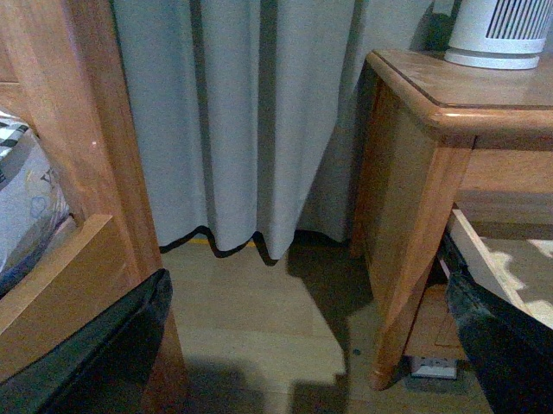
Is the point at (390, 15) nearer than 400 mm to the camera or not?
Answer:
No.
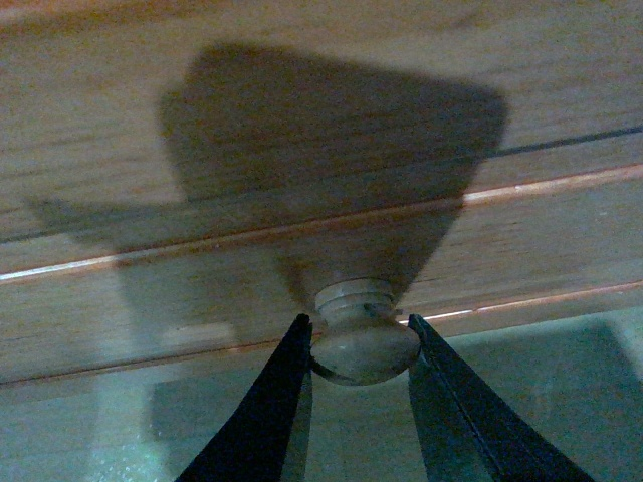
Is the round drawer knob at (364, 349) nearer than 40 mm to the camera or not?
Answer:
No.
